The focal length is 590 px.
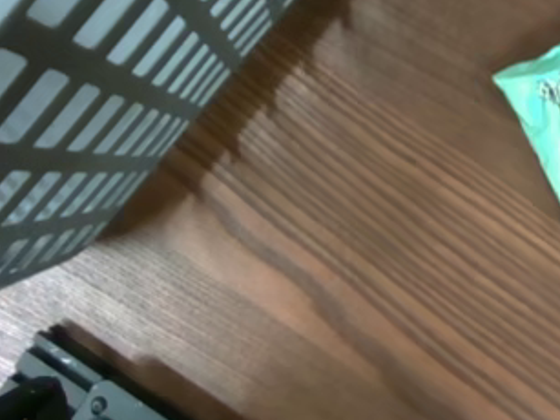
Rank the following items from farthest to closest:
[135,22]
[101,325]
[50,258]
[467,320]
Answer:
1. [101,325]
2. [467,320]
3. [50,258]
4. [135,22]

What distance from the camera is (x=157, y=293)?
0.393 meters

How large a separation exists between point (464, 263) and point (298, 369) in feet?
0.408

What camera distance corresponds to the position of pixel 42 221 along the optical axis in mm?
255

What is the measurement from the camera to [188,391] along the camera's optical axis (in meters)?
0.390

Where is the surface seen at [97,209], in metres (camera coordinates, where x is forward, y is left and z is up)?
(0.309, 0.090, 0.001)

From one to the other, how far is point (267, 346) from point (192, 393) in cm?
5.7

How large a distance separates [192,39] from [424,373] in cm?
24.6

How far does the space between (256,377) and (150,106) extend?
198 mm

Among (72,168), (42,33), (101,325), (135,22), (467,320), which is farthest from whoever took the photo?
(101,325)

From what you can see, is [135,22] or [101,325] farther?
[101,325]

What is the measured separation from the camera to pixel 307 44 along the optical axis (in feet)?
1.240

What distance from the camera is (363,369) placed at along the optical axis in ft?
1.220

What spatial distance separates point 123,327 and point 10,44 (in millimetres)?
275

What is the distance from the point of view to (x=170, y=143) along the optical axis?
13.13 inches

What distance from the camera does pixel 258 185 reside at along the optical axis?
0.383 m

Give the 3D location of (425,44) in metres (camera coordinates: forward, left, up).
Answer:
(0.366, -0.093, 0.105)

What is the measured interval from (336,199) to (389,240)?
4.2 cm

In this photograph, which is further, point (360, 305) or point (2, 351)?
point (2, 351)

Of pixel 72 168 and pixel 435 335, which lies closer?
pixel 72 168

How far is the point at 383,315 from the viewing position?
0.370 meters

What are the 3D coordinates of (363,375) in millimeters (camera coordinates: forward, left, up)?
(372, -53, -104)

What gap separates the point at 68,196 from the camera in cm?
25.6
